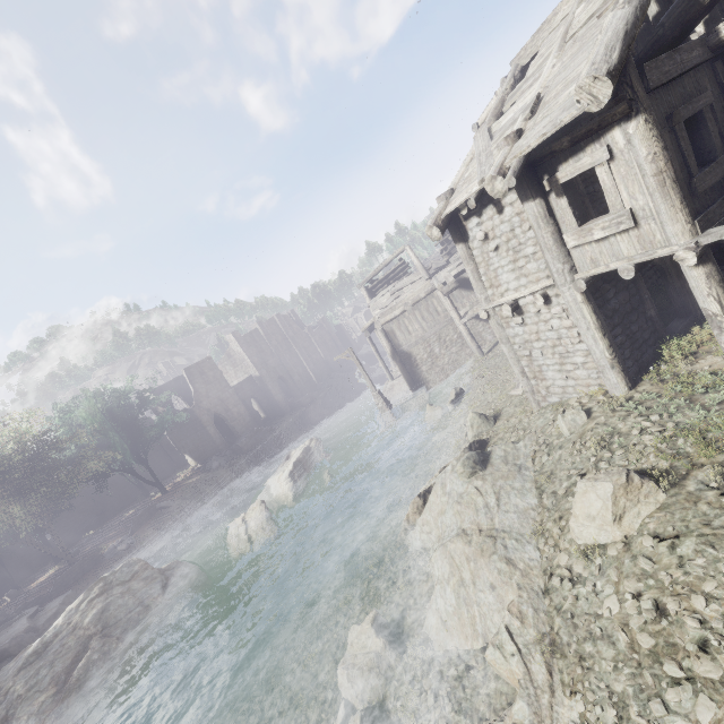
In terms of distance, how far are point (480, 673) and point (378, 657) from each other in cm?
249

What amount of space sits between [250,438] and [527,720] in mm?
37841

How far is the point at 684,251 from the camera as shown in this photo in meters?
6.10

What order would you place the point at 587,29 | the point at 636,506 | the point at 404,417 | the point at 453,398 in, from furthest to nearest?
1. the point at 404,417
2. the point at 453,398
3. the point at 587,29
4. the point at 636,506

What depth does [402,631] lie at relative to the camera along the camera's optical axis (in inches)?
315

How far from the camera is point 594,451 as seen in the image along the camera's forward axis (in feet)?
23.7

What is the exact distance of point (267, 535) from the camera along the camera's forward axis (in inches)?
719

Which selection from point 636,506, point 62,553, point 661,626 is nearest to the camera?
point 661,626

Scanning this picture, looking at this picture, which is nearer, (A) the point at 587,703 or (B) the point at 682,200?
(A) the point at 587,703

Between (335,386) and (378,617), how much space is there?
45698 millimetres

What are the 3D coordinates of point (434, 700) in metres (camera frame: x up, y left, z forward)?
(-5.70, -1.23, 6.09)

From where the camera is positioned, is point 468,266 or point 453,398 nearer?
point 468,266

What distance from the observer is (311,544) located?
15367 mm

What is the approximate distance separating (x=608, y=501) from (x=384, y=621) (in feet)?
18.4

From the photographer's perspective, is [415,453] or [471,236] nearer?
[471,236]

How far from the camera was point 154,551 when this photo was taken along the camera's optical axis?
977 inches

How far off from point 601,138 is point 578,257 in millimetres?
2285

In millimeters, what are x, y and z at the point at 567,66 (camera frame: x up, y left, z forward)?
(6065, -4210, 7422)

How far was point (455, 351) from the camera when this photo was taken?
25422 millimetres

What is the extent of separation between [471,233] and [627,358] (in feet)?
16.2

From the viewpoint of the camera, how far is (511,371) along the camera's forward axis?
16.6m

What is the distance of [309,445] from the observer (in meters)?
26.3

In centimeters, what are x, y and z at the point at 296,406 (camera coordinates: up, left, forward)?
(-607, 884, 4919)
